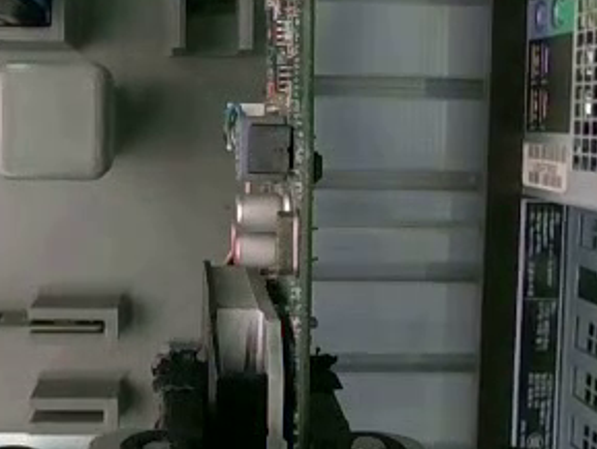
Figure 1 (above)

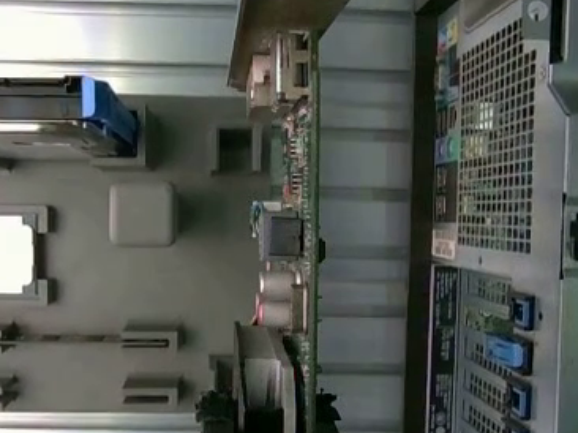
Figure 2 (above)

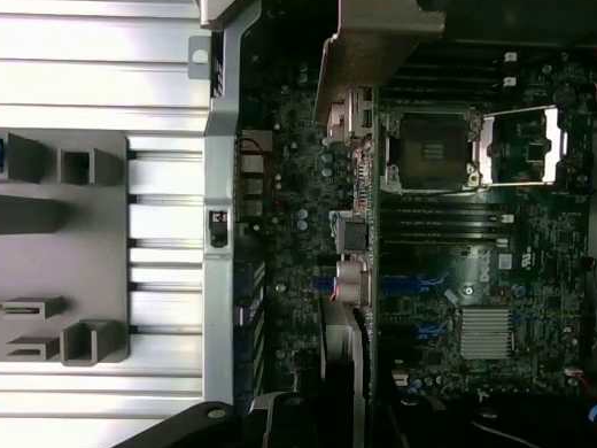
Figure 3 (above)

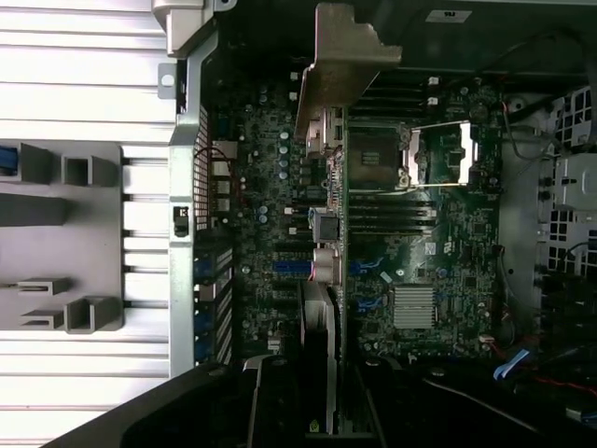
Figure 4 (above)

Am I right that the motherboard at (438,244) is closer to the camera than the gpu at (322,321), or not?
no
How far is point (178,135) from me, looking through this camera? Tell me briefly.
9.6 inches from the camera.
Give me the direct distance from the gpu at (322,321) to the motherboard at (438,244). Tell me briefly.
~11.9 inches
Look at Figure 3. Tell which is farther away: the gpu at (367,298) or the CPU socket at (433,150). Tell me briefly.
the CPU socket
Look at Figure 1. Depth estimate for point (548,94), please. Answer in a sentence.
Point (548,94) sits about 12.6 inches away.
